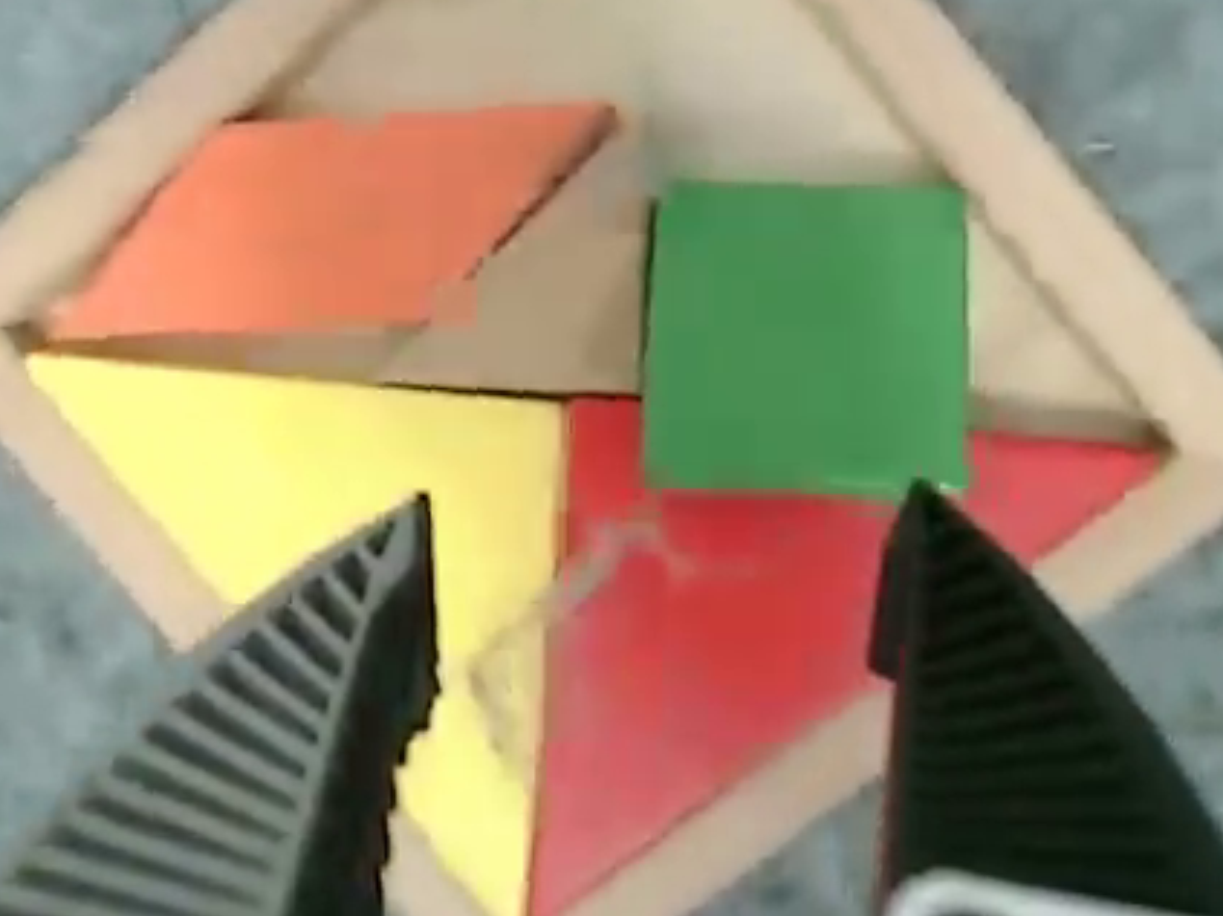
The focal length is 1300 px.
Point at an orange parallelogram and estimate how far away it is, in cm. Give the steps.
Location: (325, 223)
Opposite edges: (324, 116), (336, 333)
Size in the image = √((336 - 324)² + (333 - 116)²) = 217 px
Actual size ≈ 2.7 cm
Depth = focal length × actual size / size in the image = 1300 × 2.7 / 217 = 16.2 cm
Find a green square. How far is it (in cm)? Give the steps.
Location: (808, 339)
Opposite edges: (643, 339), (967, 343)
Size in the image = √((967 - 643)² + (343 - 339)²) = 324 px
Actual size ≈ 3.7 cm
Depth = focal length × actual size / size in the image = 1300 × 3.7 / 324 = 14.8 cm
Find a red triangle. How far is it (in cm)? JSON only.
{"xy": [730, 619], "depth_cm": 15.8}
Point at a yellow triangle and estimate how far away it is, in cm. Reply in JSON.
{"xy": [252, 455], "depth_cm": 16.3}
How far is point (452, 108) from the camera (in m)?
0.16
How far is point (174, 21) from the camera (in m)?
0.17
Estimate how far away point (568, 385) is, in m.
0.16
